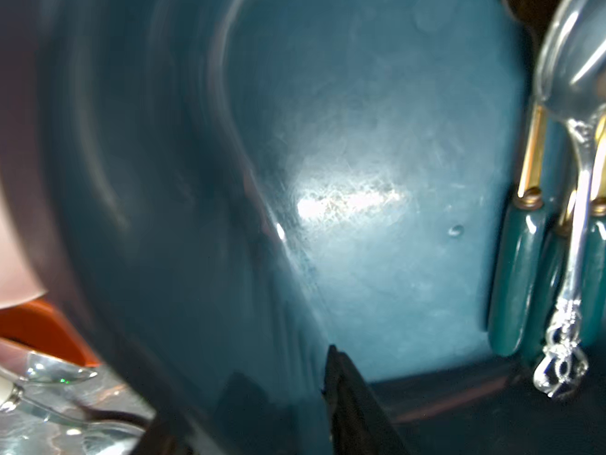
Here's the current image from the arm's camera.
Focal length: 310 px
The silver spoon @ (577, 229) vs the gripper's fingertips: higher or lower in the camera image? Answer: higher
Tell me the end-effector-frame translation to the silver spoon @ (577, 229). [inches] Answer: right by 4.3 inches / up by 1.1 inches / forward by 1.2 inches
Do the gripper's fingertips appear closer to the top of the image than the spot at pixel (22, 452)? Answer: yes
